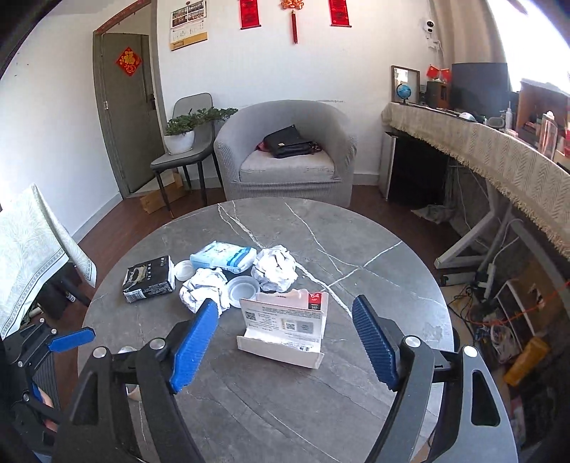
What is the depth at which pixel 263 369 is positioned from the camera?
17.2 cm

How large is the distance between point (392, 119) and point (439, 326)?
1.540 m

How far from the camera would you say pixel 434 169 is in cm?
121.0

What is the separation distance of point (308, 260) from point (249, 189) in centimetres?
88.1

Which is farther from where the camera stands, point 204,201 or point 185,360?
point 204,201

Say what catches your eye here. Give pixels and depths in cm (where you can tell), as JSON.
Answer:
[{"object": "grey armchair", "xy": [285, 157], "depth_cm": 114.9}, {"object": "potted plant", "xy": [182, 135], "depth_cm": 118.6}, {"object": "cloth-draped table", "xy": [29, 246]}, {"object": "torn white carton", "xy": [285, 329], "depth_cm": 18.6}, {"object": "black packet", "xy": [148, 280], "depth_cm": 23.4}, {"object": "cloth-covered desk", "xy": [499, 157]}]

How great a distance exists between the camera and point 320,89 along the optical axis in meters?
1.255

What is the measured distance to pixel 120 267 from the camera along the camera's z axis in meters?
0.288

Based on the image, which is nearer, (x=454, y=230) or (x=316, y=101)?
(x=454, y=230)

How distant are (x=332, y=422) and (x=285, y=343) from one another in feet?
0.290

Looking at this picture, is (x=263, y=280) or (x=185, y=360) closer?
(x=185, y=360)

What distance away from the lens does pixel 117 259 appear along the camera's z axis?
112.2 cm

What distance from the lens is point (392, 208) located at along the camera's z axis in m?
1.357

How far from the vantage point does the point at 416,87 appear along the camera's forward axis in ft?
3.567

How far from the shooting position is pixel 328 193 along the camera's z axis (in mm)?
1088

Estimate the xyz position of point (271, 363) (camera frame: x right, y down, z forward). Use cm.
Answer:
(-1.2, 11.2, 17.6)

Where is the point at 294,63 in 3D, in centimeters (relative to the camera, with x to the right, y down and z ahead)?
(6.6, -121.8, 114.5)

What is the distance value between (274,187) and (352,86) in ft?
3.234
